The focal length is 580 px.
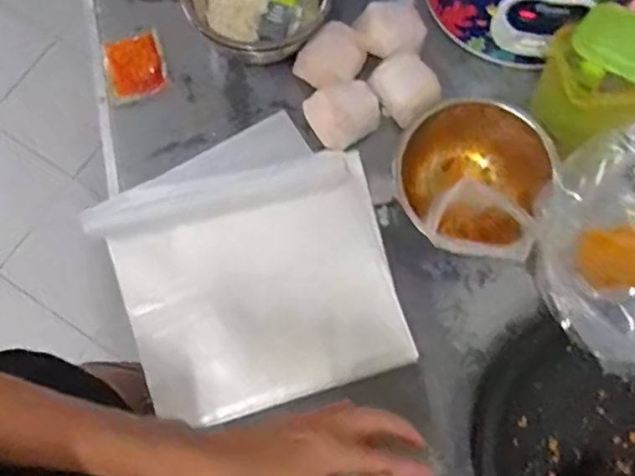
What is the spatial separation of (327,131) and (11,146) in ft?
3.904

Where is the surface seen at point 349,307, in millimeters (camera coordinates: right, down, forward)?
(35, 74, 624)

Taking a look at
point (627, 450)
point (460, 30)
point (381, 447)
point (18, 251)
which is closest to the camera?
point (381, 447)

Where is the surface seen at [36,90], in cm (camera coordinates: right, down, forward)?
(-75.8, -39.7, 157.3)

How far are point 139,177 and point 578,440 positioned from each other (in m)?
0.551

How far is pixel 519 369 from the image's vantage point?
59.9 cm

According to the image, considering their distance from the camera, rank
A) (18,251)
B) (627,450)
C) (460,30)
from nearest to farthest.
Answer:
(627,450)
(460,30)
(18,251)

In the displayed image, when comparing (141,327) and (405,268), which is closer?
(141,327)

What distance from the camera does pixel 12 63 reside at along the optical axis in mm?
1582

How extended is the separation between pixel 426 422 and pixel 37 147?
135.1 centimetres

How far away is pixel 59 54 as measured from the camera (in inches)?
62.76

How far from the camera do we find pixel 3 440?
35.8 centimetres

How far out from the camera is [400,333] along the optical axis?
609 millimetres

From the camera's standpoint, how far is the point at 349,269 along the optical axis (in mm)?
634

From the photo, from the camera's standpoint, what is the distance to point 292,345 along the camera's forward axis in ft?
2.022

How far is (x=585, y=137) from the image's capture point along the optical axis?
1.935ft

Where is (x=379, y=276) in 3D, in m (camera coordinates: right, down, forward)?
(0.067, 0.041, 0.629)

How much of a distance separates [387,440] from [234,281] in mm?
275

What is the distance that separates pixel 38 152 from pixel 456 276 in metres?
1.301

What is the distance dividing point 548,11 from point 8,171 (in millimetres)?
1396

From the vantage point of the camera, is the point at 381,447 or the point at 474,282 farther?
the point at 474,282

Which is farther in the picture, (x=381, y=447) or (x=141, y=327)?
(x=141, y=327)

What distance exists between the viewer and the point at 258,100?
70.7cm
